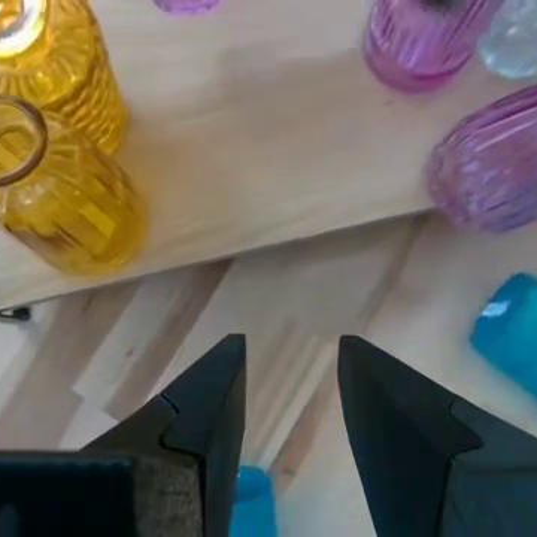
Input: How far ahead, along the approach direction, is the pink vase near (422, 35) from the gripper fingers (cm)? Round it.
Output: 18 centimetres
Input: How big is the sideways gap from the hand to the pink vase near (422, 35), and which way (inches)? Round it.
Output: 3 inches right
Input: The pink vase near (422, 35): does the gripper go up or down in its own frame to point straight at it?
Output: up
